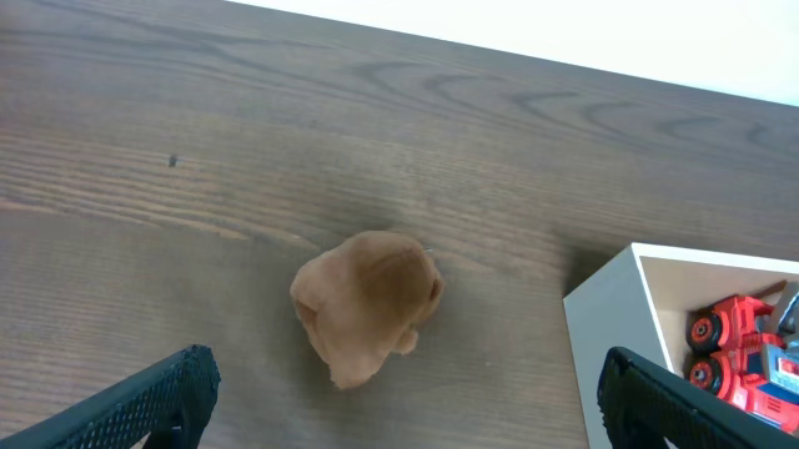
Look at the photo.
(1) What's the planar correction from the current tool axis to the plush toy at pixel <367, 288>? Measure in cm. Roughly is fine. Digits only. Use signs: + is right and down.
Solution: [-2, 8]
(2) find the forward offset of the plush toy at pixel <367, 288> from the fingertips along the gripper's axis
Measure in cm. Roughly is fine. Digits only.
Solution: 14
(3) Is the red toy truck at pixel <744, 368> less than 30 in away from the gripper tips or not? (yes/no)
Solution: yes
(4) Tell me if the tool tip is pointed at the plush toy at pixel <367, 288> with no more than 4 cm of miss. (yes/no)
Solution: no
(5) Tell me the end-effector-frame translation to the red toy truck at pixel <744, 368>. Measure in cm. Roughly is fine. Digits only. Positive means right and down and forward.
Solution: [26, 16, 16]
